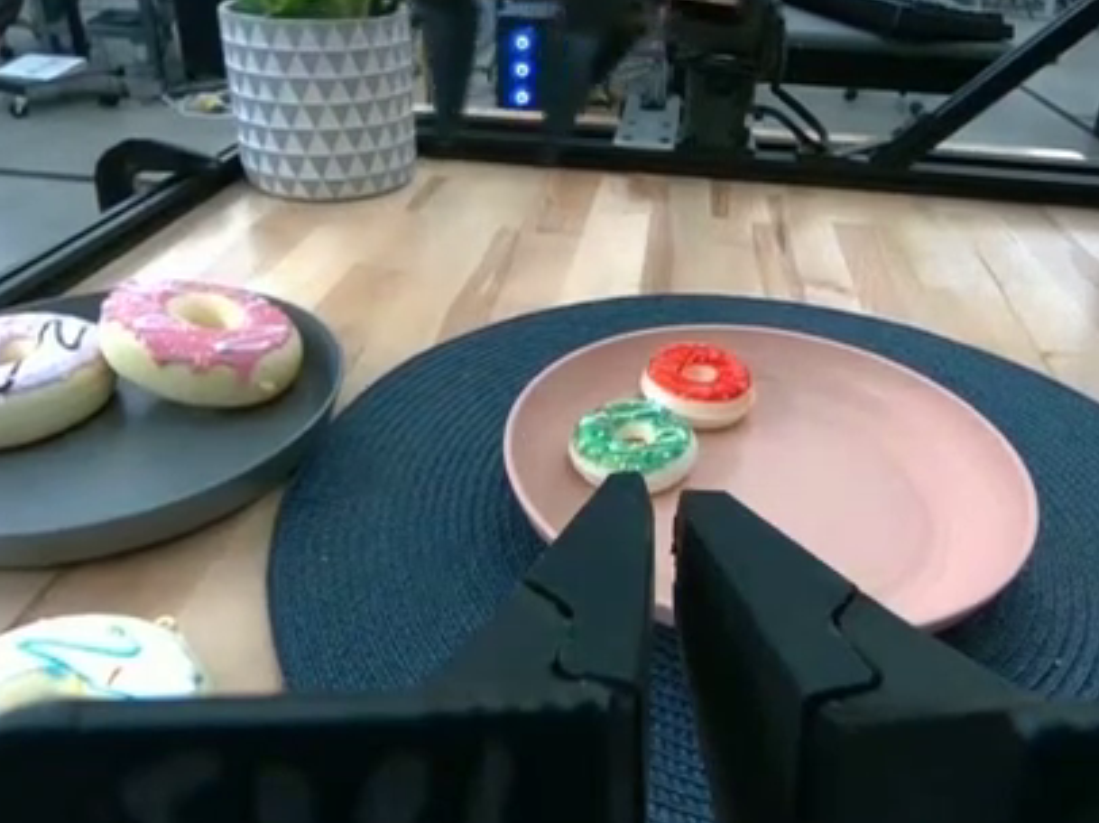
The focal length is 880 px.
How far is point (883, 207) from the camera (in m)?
0.71
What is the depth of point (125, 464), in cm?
36.8
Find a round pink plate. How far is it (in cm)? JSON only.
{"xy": [864, 461], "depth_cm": 36.8}
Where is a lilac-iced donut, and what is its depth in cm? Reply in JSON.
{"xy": [4, 380], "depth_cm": 36.0}
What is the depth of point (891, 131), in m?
0.79
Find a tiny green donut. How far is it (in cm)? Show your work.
Location: (629, 437)
Edge pixels: (575, 435), (694, 435)
Apparent size = 694 - 575 = 119 px
True size: about 4.8 cm
Distance = focal length * true size / apparent size = 880 * 4.8 / 119 = 35.5 cm
